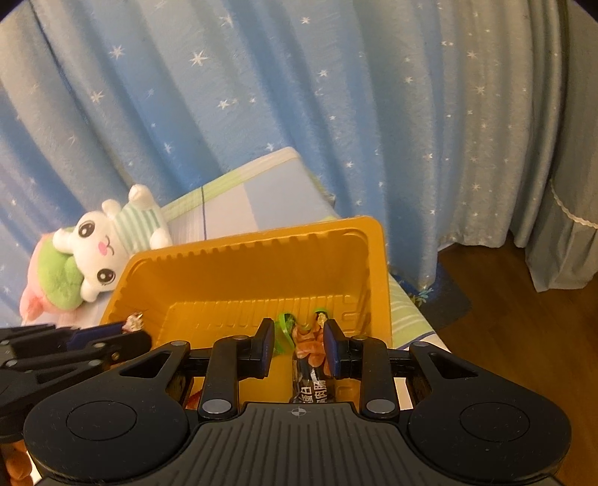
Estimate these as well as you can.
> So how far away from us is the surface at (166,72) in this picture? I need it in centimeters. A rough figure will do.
39 cm
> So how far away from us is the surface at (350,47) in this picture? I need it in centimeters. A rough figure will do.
46 cm
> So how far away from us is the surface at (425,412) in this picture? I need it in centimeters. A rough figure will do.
5 cm
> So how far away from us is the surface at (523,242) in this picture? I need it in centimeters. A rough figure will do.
92 cm
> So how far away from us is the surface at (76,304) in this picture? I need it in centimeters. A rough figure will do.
35 cm
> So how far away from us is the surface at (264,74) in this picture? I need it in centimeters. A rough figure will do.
42 cm
